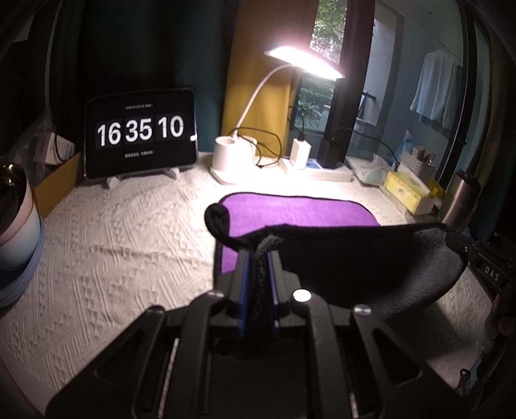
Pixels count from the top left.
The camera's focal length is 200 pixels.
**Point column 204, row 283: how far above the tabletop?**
0.0 in

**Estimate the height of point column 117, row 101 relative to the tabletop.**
6.0 in

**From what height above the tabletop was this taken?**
7.5 in

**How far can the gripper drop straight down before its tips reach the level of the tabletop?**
3.4 in

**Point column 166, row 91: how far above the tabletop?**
6.4 in

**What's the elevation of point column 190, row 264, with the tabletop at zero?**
0.0 in

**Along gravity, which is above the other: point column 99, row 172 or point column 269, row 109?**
point column 269, row 109

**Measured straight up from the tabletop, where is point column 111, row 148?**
2.5 in

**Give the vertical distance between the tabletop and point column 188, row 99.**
5.6 in

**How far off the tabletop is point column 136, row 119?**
4.3 in

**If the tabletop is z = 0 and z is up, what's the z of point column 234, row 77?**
7.8 in

